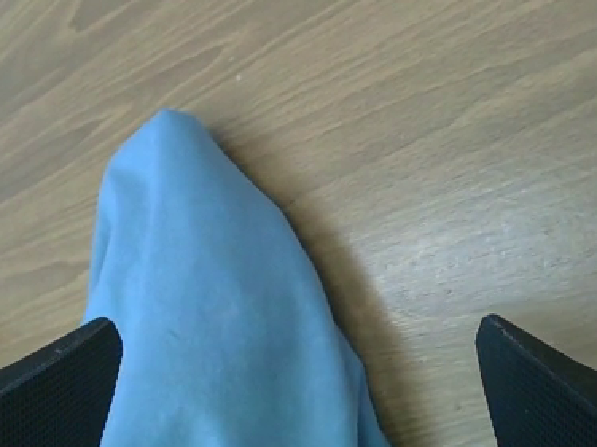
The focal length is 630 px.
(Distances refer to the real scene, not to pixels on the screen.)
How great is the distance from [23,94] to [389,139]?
0.961ft

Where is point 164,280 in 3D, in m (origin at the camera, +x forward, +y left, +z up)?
(0.255, 0.054, -0.023)

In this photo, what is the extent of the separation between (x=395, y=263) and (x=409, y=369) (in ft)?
0.139

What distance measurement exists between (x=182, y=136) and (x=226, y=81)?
0.149 ft

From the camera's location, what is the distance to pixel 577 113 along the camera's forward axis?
0.680ft

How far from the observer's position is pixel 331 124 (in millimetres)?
271

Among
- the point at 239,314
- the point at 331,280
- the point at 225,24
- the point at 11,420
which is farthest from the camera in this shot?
the point at 225,24

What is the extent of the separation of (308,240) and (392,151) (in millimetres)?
56

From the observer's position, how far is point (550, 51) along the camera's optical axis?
0.214 meters

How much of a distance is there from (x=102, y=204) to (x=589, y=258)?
23.1 centimetres

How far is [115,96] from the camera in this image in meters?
0.368

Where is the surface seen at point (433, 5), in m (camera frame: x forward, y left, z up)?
(0.243, -0.052, 0.084)

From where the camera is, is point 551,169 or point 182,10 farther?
point 182,10

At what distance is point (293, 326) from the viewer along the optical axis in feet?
0.792

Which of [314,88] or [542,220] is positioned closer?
[542,220]

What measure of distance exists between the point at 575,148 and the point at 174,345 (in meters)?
0.162

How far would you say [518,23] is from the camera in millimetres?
221

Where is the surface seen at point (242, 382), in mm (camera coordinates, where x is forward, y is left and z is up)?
(233, 21, -60)

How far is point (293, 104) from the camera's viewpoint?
0.932 feet

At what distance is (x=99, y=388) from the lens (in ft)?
0.444

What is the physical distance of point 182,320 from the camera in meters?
0.245

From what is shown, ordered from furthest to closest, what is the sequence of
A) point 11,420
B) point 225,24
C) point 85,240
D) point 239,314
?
1. point 85,240
2. point 225,24
3. point 239,314
4. point 11,420

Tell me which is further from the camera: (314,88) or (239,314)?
(314,88)
